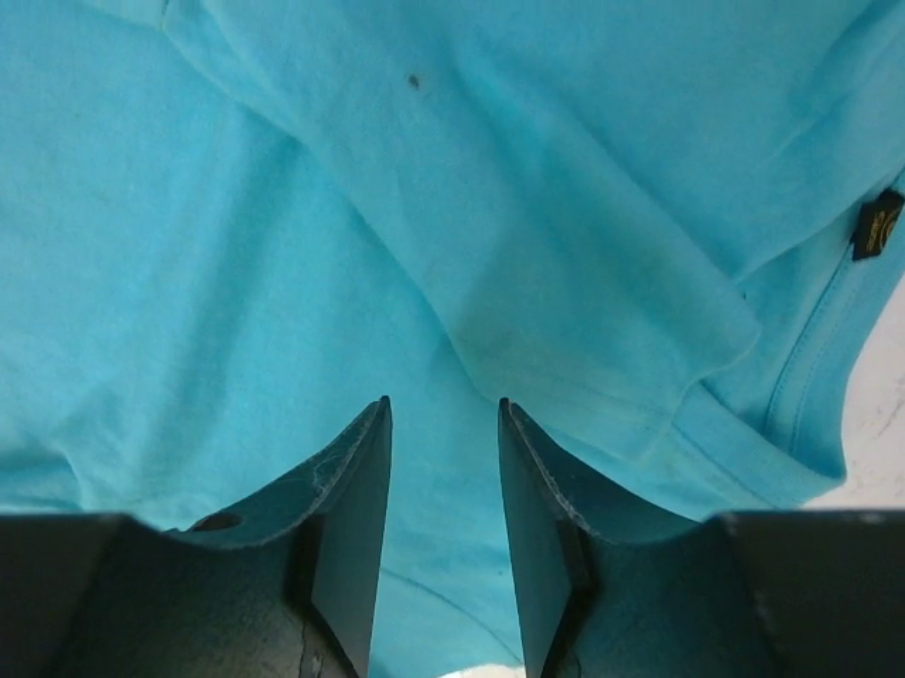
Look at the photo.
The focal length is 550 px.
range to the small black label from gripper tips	13.0 cm
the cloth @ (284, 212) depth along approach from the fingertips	5.2 cm
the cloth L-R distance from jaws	Left 4.6 cm
